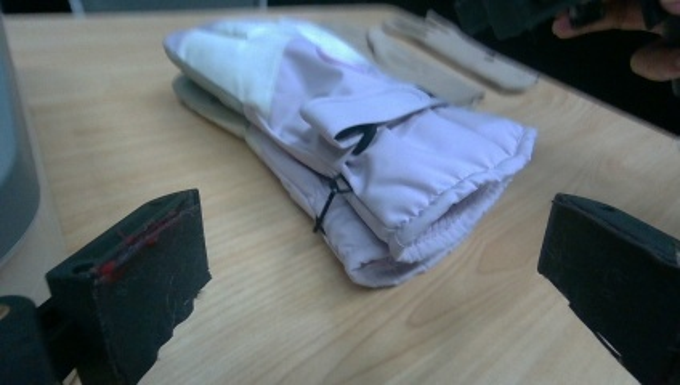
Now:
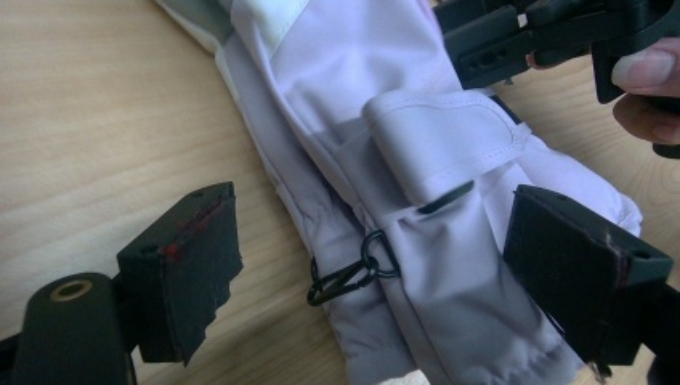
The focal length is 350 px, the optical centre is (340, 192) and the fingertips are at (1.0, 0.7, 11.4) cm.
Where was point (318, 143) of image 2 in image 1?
[297, 147]
